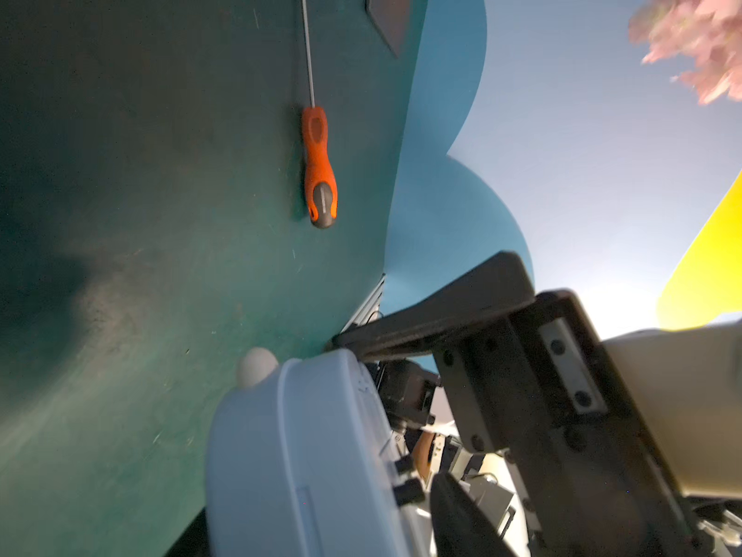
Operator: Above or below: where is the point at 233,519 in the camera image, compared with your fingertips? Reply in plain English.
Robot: The point at 233,519 appears below the fingertips in the camera image.
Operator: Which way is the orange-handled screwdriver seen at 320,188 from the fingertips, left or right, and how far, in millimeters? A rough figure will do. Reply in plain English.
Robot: That's 19 millimetres to the left.
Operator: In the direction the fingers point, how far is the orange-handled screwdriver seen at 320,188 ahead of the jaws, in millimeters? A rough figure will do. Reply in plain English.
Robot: About 188 millimetres.
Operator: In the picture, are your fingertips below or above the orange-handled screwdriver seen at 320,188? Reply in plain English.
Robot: The fingertips appear below the orange-handled screwdriver seen at 320,188 in the picture.
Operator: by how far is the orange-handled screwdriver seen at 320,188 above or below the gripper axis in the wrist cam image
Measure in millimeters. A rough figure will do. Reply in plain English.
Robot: Should be 51 millimetres up.
